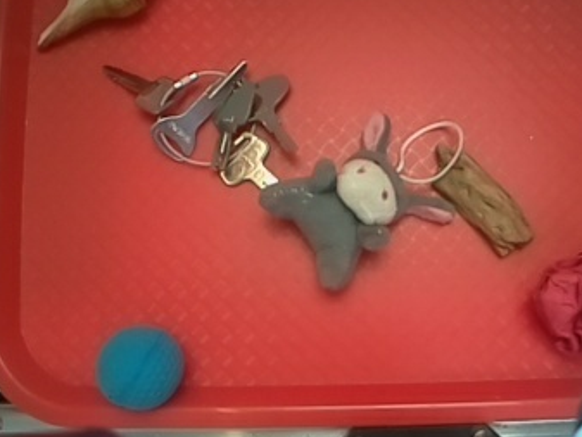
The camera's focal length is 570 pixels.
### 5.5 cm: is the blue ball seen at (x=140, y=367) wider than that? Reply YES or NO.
NO.

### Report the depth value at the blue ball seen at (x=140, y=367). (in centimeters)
Approximately 27.4 cm.

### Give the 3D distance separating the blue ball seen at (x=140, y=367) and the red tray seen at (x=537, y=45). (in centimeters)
Around 27.0 cm.

